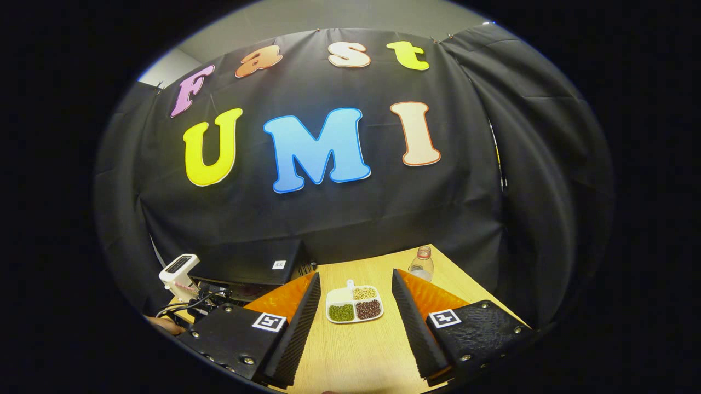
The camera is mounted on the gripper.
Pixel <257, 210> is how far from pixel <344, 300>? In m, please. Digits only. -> 0.443
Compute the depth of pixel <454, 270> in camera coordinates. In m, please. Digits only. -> 0.479
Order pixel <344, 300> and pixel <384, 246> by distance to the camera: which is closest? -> pixel <344, 300>
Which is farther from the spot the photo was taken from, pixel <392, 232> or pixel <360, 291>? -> pixel <392, 232>
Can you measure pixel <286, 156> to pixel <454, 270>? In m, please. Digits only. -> 0.714
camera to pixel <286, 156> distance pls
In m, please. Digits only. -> 0.535
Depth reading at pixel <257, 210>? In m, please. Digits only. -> 0.558
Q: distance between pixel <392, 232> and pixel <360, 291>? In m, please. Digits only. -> 0.283
